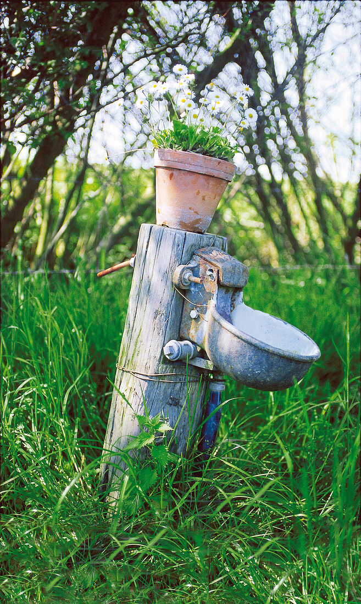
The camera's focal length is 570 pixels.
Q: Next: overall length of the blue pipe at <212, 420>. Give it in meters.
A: 0.167 m
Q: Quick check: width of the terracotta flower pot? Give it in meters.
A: 0.157 m
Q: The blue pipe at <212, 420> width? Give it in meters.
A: 0.035 m
